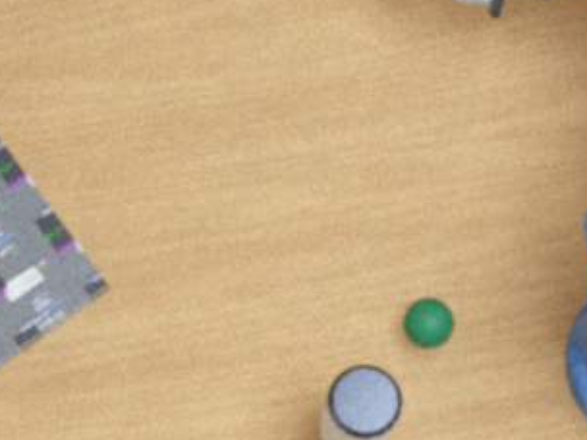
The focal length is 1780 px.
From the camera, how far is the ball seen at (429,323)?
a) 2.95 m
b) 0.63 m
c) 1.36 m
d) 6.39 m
c) 1.36 m
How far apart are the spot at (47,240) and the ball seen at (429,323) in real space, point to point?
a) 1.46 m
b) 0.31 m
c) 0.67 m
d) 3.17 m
b) 0.31 m
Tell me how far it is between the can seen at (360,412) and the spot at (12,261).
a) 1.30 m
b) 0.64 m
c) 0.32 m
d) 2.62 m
c) 0.32 m
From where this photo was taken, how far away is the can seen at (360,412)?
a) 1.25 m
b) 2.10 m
a) 1.25 m
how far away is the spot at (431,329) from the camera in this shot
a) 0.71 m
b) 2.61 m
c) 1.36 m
c) 1.36 m
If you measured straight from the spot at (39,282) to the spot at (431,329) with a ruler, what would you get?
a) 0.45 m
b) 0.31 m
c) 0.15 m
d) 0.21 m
b) 0.31 m
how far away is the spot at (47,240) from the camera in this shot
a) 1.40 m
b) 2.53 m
a) 1.40 m
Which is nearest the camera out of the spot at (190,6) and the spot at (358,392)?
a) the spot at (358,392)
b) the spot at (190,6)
a) the spot at (358,392)
